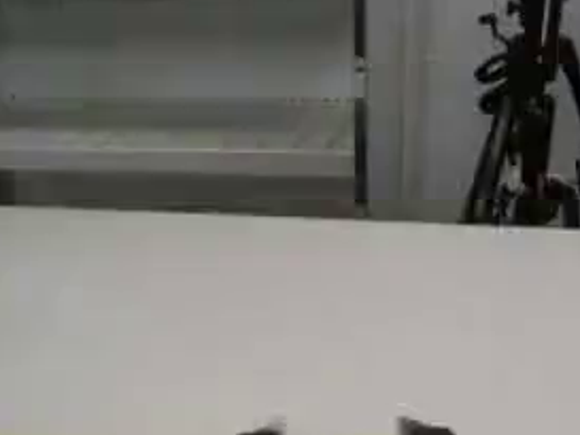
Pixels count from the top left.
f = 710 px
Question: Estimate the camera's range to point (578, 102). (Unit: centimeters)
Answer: 114.1cm

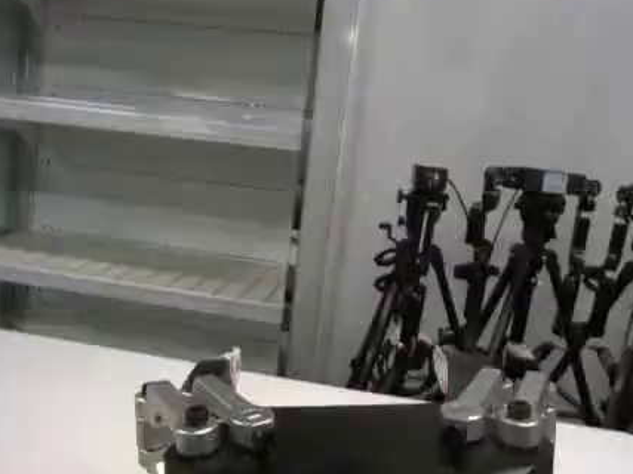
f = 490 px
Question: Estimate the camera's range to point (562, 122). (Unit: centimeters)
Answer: 144.3cm

